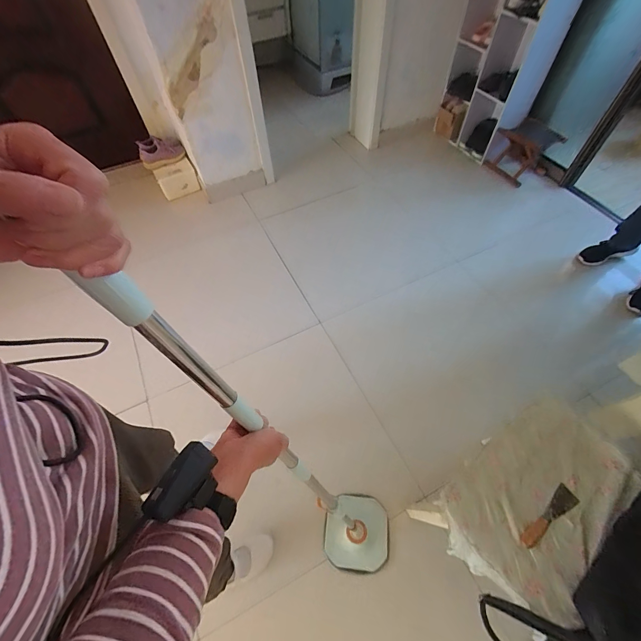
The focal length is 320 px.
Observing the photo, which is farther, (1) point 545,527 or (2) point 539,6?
(2) point 539,6

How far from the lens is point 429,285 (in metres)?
1.653

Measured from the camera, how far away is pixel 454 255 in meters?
1.676

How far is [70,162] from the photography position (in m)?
0.170

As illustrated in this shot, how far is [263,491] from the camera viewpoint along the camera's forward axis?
1.044m

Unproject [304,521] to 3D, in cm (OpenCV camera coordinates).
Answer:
(-5.1, 66.1, 105.1)

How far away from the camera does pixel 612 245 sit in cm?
155.6

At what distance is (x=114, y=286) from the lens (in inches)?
9.12

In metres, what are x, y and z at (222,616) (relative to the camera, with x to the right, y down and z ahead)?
(-0.289, 0.875, 0.945)

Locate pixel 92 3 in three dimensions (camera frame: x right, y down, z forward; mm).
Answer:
(-1143, -1584, 1600)

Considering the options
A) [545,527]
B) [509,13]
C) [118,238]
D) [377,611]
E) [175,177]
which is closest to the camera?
[118,238]

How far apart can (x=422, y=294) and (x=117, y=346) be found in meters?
1.452

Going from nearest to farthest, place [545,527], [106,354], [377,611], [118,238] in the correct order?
[118,238]
[545,527]
[377,611]
[106,354]

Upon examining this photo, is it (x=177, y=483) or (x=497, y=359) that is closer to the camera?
(x=177, y=483)

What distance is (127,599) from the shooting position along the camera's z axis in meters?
0.244

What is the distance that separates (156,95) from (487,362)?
2298mm

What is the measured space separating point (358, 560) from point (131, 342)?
48.05 inches

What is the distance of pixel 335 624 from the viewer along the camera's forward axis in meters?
0.947

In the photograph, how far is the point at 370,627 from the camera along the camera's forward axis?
940mm

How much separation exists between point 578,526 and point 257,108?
2155mm

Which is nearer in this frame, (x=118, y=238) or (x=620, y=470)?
(x=118, y=238)

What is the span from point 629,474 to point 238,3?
2197 mm

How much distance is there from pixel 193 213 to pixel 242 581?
73.70 inches
